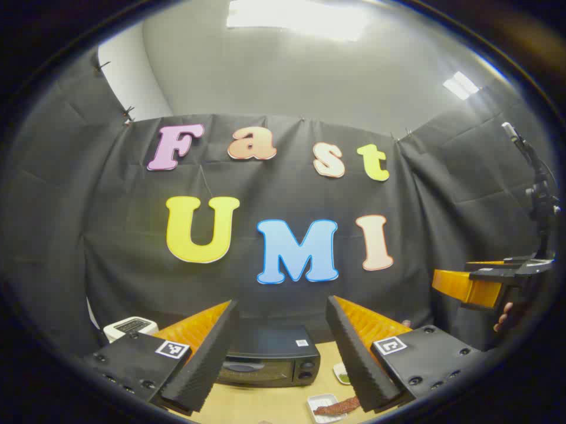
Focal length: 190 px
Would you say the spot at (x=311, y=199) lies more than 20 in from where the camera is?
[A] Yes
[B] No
[A] Yes
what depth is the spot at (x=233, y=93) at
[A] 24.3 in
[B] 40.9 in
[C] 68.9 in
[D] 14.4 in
[C] 68.9 in
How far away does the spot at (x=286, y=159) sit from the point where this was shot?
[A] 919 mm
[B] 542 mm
[A] 919 mm
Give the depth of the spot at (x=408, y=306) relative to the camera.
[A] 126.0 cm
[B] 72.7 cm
[B] 72.7 cm
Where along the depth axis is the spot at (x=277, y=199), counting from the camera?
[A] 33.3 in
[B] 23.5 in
[A] 33.3 in
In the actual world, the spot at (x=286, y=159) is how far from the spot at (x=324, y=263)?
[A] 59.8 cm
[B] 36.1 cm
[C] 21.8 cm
[A] 59.8 cm
